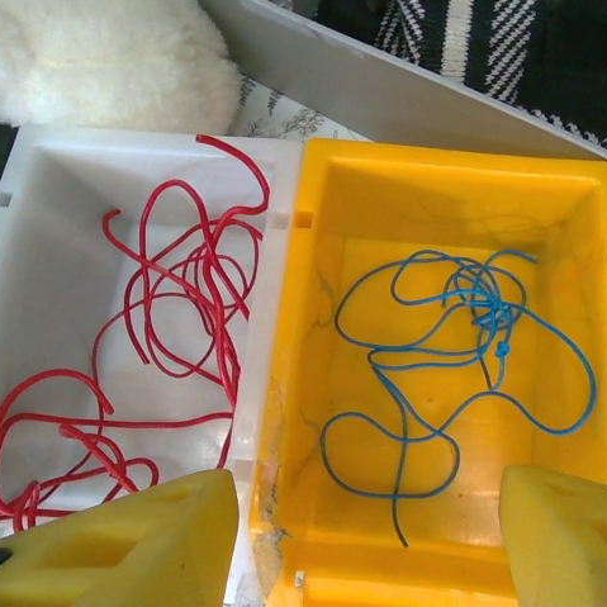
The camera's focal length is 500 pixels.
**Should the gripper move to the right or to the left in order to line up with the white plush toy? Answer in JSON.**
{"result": "left"}

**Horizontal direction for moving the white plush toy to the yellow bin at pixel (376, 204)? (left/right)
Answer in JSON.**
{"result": "right"}

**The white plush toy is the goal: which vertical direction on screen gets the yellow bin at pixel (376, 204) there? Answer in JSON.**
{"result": "up"}

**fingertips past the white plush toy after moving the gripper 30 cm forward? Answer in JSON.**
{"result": true}

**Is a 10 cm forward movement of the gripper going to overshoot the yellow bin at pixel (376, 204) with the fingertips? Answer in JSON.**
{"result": false}

